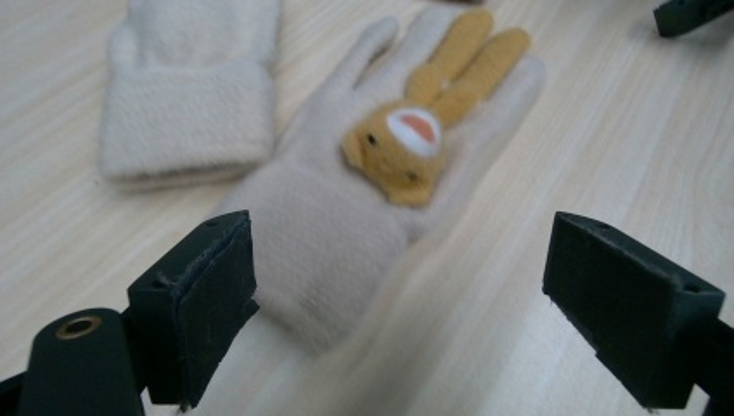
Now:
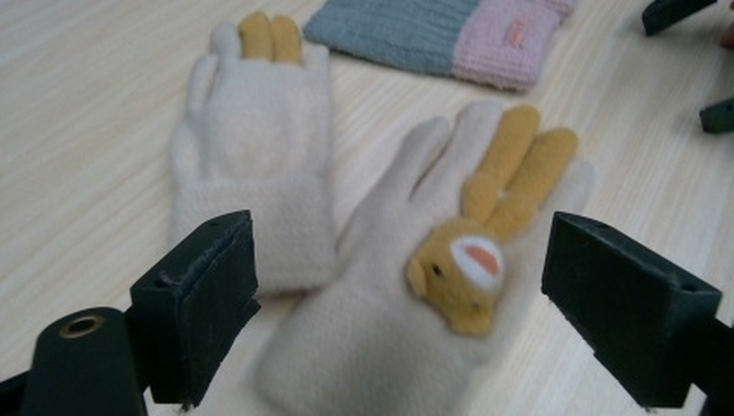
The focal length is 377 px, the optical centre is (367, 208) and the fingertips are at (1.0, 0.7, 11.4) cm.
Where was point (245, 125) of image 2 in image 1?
[184, 15]
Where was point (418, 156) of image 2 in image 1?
[363, 50]
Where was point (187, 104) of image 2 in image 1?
[128, 5]
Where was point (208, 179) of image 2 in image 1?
[144, 66]
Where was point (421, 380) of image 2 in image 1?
[351, 239]
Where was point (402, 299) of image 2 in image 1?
[338, 171]
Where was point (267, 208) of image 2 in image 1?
[204, 92]
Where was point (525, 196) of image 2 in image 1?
[471, 84]
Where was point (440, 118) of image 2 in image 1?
[389, 18]
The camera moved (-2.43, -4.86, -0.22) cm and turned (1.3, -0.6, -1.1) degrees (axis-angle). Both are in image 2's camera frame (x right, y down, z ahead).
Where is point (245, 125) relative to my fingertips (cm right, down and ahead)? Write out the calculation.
Same point in image 1: (184, 15)
Lens distortion: small
Without the rotation = (184, 15) rotated by (-1.3, 0.6, 1.1) degrees = (194, 23)
Disparity in y = 23 − 125 = -102 px
Pixels from centre = 23 − 208 = -185 px
Depth = (focal length × move down − pixels from centre × move ahead) / disparity = (377 × (-4.86) − (-185) × (-0.22)) / (-102) = (-1832.22 − 40.7) / (-102) = -1872.92 / (-102) = 18.4 cm
Right of the camera = (x − centre x) × depth / focal length = (245 − 367) × 18.4 / 377 = -6.0 cm
Down from the camera = (y − centre y) × depth / focal length = (125 − 208) × 18.4 / 377 = -4.1 cm
Offset = (right, down, depth) − fingertips = (-6.0, -4.1, 18.4) − (1.0, 0.7, 11.4) = (-7.0, -4.8, 7.0) cm
Between the fingers? no
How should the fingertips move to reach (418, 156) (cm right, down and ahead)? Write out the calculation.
Same point in image 1: (363, 50)
Lens distortion: small
Without the rotation = (363, 50) rotated by (-1.3, 0.6, 1.1) degrees = (370, 60)
Disparity in y = 60 − 156 = -96 px
Pixels from centre = 60 − 208 = -148 px
Depth = (focal length × move down − pixels from centre × move ahead) / disparity = (377 × (-4.86) − (-148) × (-0.22)) / (-96) = (-1832.22 − 32.56) / (-96) = -1864.78 / (-96) = 19.4 cm
Right of the camera = (x − centre x) × depth / focal length = (418 − 367) × 19.4 / 377 = 2.6 cm
Down from the camera = (y − centre y) × depth / focal length = (156 − 208) × 19.4 / 377 = -2.7 cm
Offset = (right, down, depth) − fingertips = (2.6, -2.7, 19.4) − (1.0, 0.7, 11.4) = (1.6, -3.4, 8.0) cm
Between the fingers? no
